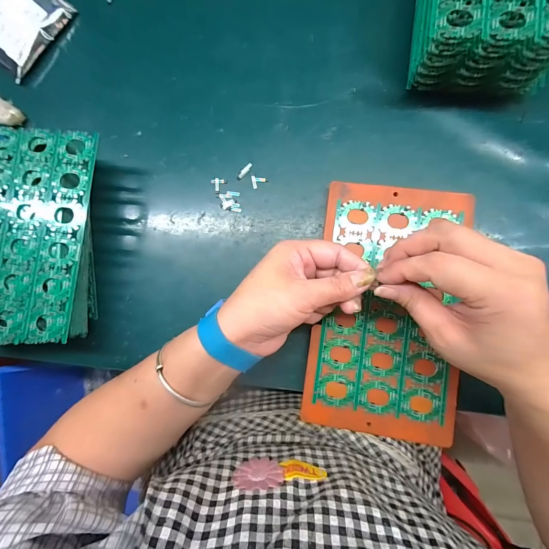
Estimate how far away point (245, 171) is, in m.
0.318
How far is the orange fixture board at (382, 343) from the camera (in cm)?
28.2
